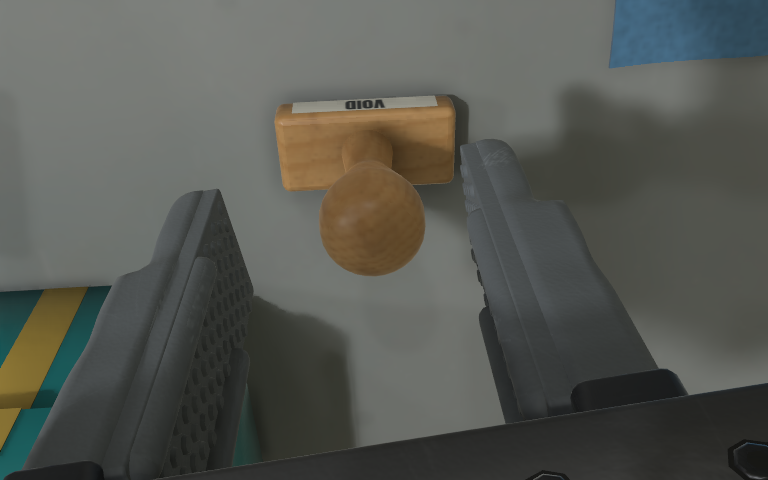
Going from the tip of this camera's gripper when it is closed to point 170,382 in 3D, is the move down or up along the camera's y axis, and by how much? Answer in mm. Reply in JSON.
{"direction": "down", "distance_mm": 24}

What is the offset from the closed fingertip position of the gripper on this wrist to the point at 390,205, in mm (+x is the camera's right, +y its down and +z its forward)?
(9, -5, 36)

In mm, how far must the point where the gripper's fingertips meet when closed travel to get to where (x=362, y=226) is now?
35

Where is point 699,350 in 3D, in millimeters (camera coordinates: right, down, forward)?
(150, 53, 328)

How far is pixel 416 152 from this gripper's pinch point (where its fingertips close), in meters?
0.09

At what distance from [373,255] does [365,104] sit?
6.9cm

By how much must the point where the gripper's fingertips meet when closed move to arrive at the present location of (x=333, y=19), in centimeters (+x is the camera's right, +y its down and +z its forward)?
(-1.0, -6.9, 7.7)

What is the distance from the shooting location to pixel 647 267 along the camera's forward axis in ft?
0.97

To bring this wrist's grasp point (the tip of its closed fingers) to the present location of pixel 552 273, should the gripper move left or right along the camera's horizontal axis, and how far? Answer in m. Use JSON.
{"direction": "right", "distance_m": 0.032}

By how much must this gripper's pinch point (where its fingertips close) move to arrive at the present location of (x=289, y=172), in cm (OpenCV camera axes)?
(-2.6, -2.0, 8.9)

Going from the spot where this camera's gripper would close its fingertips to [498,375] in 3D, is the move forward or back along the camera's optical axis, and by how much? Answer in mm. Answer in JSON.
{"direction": "back", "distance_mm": 35}

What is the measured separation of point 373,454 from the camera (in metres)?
0.07

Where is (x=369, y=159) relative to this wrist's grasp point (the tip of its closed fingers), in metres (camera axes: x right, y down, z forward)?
(0.003, -0.022, 0.067)

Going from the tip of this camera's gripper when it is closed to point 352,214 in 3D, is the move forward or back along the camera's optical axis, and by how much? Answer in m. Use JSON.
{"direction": "forward", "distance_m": 0.036}

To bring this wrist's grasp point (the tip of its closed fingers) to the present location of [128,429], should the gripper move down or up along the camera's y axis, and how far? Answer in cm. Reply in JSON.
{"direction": "down", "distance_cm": 2.9}

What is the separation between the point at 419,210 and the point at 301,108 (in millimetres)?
67

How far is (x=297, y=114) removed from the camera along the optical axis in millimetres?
233

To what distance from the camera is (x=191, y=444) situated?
10.5 centimetres

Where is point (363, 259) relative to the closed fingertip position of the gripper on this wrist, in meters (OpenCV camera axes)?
(0.002, 0.010, 0.039)
